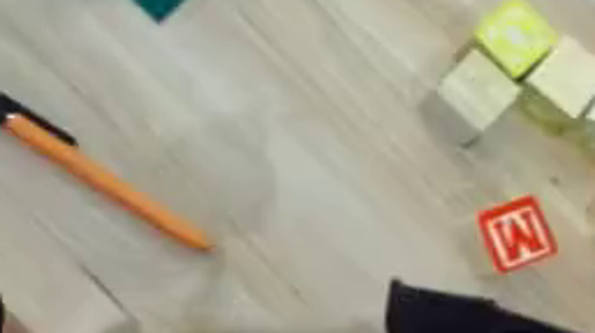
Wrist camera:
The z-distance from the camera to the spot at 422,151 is 43.3 cm.
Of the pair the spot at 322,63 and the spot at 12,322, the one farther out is the spot at 322,63.
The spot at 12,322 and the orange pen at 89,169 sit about 8.1 cm from each other.
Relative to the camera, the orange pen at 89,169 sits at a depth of 39.6 cm.
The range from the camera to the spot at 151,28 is 42.4 cm.
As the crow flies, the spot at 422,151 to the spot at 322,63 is 6.6 cm.
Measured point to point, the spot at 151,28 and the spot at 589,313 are 25.6 cm apart.
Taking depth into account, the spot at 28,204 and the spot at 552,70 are 25.5 cm apart.
